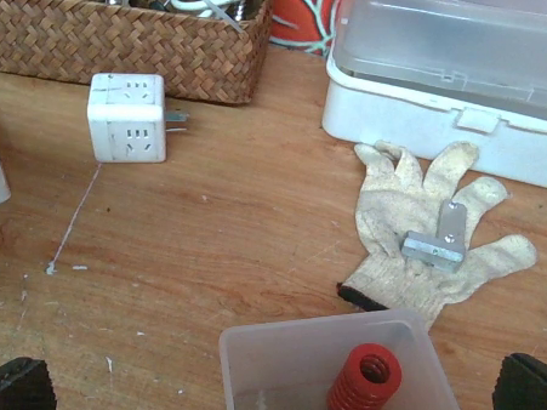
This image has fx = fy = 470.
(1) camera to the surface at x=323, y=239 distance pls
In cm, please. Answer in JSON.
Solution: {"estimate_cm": 37.3}
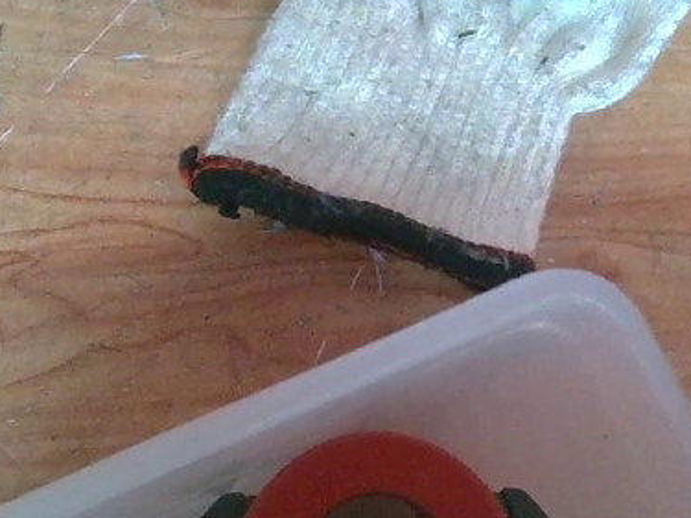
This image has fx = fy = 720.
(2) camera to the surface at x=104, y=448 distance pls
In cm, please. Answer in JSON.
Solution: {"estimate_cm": 12.3}
